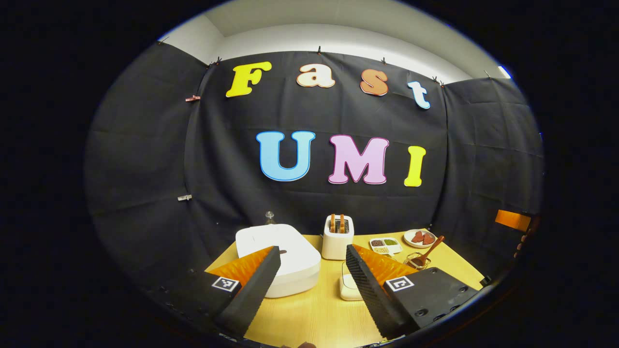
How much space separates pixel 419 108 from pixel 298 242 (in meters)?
1.184

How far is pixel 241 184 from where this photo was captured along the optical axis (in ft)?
2.760

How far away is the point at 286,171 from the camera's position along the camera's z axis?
85.3 centimetres

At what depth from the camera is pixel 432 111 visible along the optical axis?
782mm

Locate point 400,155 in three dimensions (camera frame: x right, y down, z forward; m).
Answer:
(0.549, -0.153, 0.824)

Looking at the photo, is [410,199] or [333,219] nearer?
[333,219]

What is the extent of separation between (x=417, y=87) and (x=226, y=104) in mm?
1377

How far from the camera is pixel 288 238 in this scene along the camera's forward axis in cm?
51.1

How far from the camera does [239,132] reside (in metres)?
0.835

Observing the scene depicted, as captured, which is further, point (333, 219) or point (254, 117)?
point (254, 117)

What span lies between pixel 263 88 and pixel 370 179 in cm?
91.9

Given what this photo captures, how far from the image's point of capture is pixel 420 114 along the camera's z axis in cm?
79.1

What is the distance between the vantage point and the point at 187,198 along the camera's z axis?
745 mm

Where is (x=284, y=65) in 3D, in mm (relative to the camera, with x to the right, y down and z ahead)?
(-177, -859, 771)

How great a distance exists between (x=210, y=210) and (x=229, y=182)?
0.275m

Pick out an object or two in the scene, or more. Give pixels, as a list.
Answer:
- desk (309, 309)
- rice cooker (283, 261)

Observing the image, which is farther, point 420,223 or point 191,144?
point 420,223

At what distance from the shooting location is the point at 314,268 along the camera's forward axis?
348 millimetres
